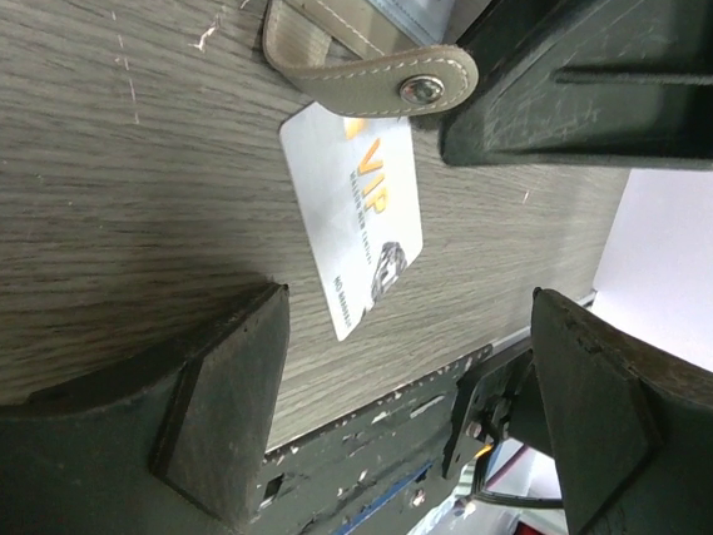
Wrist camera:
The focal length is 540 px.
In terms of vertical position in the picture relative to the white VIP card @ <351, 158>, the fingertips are further down.
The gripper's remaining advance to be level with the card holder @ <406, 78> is 16 millimetres.
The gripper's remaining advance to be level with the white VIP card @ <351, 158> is 39 millimetres.
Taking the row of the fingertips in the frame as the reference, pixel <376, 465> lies below it.
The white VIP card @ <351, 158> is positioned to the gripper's left.
